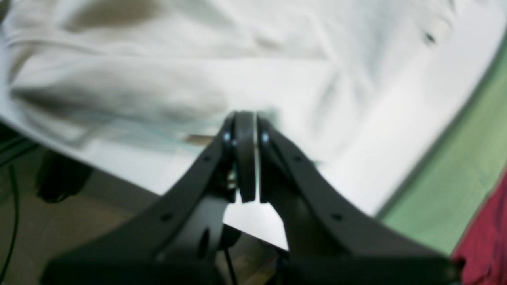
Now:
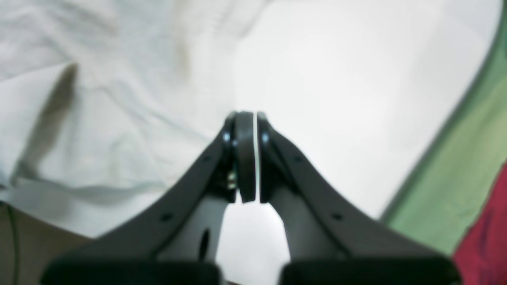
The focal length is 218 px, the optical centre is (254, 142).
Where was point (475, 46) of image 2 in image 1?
out of view
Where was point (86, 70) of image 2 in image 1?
out of view
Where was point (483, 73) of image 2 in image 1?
out of view
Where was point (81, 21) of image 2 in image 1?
out of view
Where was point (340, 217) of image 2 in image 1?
on the gripper
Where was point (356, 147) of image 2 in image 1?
[389, 95]
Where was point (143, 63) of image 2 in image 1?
out of view
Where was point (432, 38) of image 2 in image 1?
out of view
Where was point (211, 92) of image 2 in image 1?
[244, 15]
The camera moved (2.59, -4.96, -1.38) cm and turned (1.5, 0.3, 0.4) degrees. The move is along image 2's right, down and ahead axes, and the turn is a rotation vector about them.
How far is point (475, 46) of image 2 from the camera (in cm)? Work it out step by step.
Match in image 1: out of view, so can't triangulate
Estimated depth ≈ 26.3 cm
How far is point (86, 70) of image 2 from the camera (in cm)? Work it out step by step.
Match in image 1: out of view, so can't triangulate
Estimated depth ≈ 14.9 cm
